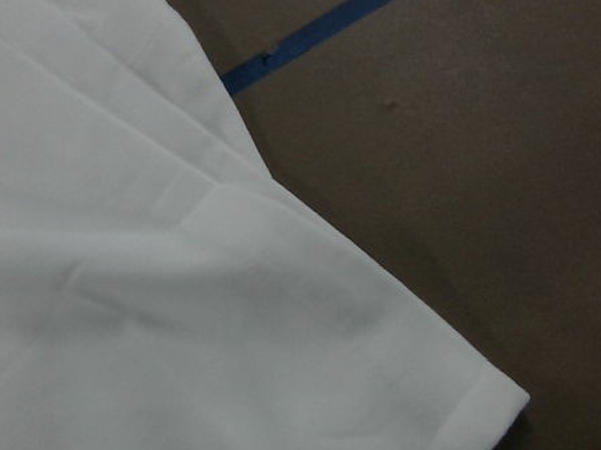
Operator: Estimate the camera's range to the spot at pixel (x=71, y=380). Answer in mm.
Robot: The camera is separated from the spot at pixel (x=71, y=380) by 198 mm.
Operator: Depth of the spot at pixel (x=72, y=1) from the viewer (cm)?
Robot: Along the camera's viewing axis, the spot at pixel (x=72, y=1) is 25.7 cm out.
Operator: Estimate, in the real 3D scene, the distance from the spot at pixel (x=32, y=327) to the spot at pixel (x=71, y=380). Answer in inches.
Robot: Measured point to point, the spot at pixel (x=32, y=327) and the spot at pixel (x=71, y=380) are 0.9 in apart.
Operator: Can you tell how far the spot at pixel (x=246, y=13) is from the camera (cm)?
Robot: The z-distance from the camera to the spot at pixel (x=246, y=13) is 23.4 cm.
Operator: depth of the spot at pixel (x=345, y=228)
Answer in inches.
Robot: In this image, the depth of the spot at pixel (x=345, y=228) is roughly 7.8 in.
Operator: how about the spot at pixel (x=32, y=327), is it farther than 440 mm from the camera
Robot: no
